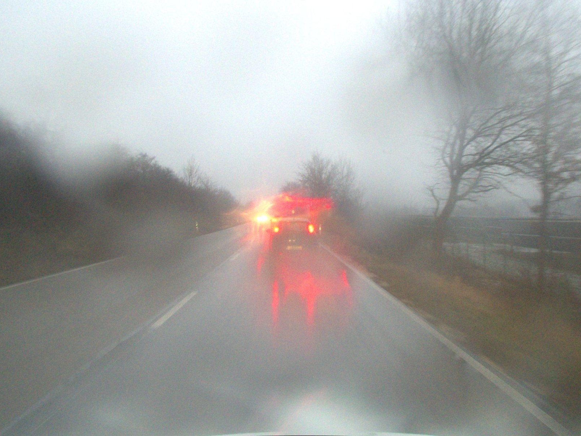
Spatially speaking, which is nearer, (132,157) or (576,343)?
(576,343)

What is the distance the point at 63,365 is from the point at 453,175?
75.8ft

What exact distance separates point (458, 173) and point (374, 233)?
379 inches

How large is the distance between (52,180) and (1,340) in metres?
21.0

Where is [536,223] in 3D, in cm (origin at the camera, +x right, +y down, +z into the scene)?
(781, 17, 1846)

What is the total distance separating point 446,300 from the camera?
34.3ft

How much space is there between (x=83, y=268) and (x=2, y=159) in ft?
24.0

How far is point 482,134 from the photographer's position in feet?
75.5

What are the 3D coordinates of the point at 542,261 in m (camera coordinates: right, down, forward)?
(6.93, 1.15, 16.02)

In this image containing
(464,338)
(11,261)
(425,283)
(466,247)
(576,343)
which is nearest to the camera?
(576,343)

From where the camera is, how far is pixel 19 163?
23.9 metres

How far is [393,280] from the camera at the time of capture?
13.5 meters

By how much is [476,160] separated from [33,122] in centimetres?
2008

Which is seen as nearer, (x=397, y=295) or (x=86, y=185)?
(x=397, y=295)

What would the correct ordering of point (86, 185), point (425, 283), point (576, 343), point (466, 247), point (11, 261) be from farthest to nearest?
point (86, 185) > point (466, 247) > point (11, 261) > point (425, 283) > point (576, 343)

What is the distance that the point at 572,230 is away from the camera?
13.9 m

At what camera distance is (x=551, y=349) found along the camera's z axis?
22.1 ft

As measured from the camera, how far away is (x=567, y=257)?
45.7ft

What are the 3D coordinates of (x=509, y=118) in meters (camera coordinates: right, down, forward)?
(6.20, -2.69, 16.51)

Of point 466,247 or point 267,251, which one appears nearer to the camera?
point 267,251

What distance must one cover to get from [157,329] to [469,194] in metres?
21.5

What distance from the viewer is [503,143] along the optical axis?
89.0 feet

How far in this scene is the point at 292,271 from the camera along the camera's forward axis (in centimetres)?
1855
